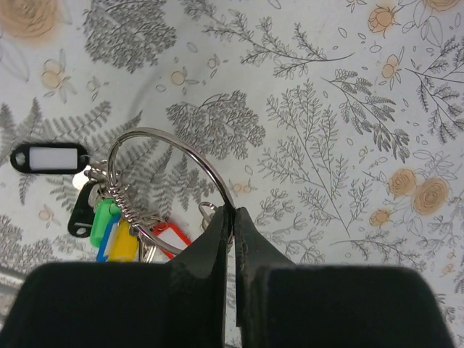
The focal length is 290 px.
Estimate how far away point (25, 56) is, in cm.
17.5
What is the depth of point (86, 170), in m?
0.20
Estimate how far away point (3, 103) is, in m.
0.18
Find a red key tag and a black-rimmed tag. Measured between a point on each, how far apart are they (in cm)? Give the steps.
Red key tag: at (168, 232), depth ≈ 23.3 cm
Black-rimmed tag: at (40, 157), depth ≈ 19.7 cm
Offset across the image ≈ 10.1 cm
Depth offset = 23.3 - 19.7 = 3.6 cm
Total distance = sqrt(offset across the image^2 + depth offset^2) = sqrt(10.1^2 + 3.6^2) = 10.7 cm
